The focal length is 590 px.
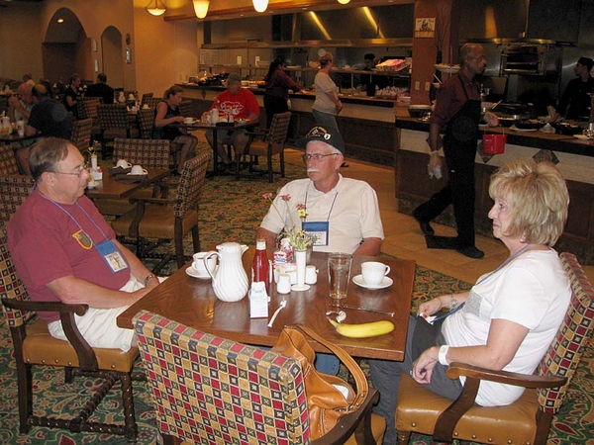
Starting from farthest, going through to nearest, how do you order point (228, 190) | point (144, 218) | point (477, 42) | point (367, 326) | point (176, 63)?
point (176, 63) → point (477, 42) → point (228, 190) → point (144, 218) → point (367, 326)

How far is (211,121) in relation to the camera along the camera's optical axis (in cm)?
831

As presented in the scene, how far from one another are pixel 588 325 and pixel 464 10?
891 centimetres

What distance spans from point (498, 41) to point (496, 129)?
4229mm

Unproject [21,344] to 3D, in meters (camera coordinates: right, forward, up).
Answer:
(-1.20, 2.57, -0.53)

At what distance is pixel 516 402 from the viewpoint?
2.12m

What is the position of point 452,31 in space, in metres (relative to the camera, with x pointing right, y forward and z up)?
(2.22, 8.42, 2.73)

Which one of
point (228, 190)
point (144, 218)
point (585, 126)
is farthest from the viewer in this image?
point (228, 190)

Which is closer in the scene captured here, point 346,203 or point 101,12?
point 346,203

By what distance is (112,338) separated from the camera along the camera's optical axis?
8.25ft

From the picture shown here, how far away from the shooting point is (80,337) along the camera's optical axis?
2.46 meters

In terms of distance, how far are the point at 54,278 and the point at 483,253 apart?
3963 millimetres

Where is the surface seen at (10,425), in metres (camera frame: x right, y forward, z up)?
(-1.34, 2.76, -0.95)

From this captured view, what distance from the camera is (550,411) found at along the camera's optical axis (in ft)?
6.57

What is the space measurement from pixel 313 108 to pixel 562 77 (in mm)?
4045

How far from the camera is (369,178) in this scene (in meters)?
8.58

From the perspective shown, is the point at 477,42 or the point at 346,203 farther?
the point at 477,42

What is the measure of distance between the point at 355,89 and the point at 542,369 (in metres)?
9.43

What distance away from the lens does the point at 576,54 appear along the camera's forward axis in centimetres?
941

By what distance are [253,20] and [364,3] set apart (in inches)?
202

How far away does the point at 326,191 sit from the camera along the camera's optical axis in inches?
124

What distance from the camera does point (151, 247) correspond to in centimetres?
535

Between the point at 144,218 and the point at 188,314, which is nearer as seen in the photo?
the point at 188,314
